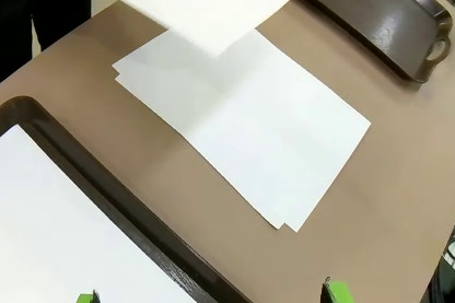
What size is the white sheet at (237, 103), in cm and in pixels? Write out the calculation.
Actual size ≈ 30.6 cm
Edge pixels: (158, 37), (331, 182)
Size in the image = √((331 − 158)² + (182 − 37)²) = 226 px
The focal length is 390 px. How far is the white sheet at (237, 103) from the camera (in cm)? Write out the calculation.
Depth = focal length × actual size ÷ size in the image = 390 × 30.6 ÷ 226 = 52.8 cm
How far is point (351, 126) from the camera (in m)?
0.531
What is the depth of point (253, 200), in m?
0.463
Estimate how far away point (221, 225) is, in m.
0.447
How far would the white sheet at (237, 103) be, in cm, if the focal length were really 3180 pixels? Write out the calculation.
Depth = focal length × actual size ÷ size in the image = 3180 × 30.6 ÷ 226 = 430.6 cm
